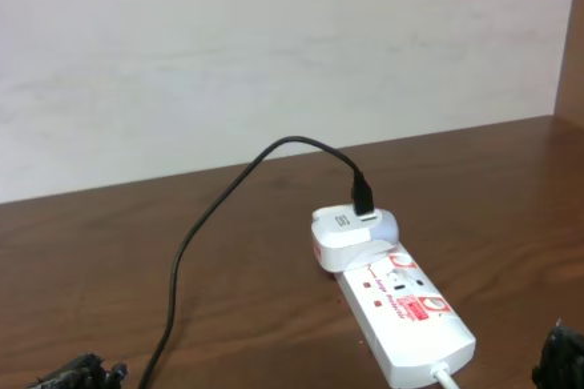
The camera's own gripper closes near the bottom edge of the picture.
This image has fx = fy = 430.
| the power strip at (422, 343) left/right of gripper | right |
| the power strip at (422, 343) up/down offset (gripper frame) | down: 5 in |
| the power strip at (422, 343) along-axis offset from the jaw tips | 6 in |
